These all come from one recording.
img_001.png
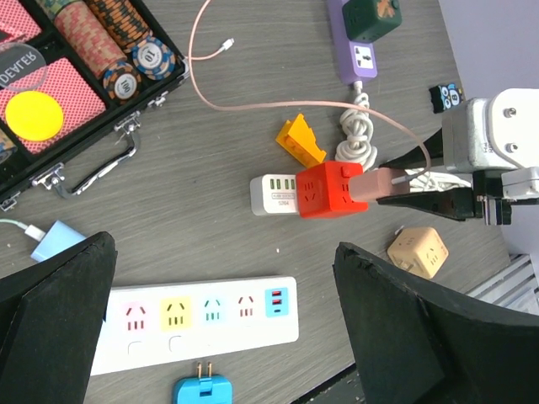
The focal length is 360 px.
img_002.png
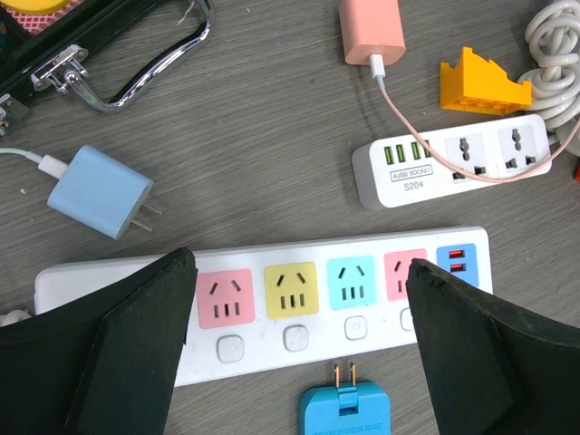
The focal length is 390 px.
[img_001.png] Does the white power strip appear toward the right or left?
Left
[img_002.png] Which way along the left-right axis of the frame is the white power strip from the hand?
Right
